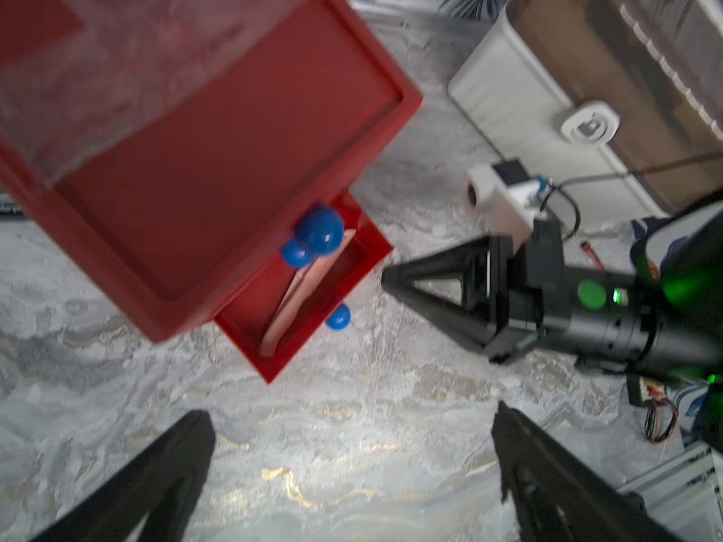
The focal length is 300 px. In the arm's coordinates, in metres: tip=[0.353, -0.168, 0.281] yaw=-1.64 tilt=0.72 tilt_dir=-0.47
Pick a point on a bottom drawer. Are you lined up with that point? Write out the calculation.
Bottom drawer: at (243, 319)
Going straight down, the gripper lands at: (281, 351)
Gap right in the image ≈ -0.040 m
Gap up in the image ≈ 0.032 m
Image right, in the arm's axes = (cos(yaw), sin(yaw)) = (cos(-1.64), sin(-1.64)) = (-0.069, -0.998)
Image up, in the arm's axes = (-sin(yaw), cos(yaw)) = (0.998, -0.069)
Move = gap right × image right + gap up × image up = -0.040 × (-0.069, -0.998) + 0.032 × (0.998, -0.069) = (0.035, 0.038) m
Target = tip + move = (0.353, -0.168) + (0.035, 0.038) = (0.388, -0.130) m
Length of the move = √(0.035² + 0.038²) = 0.052 m
Lined up (within 0.02 m)? 0.052 ≥ 0.02, so no
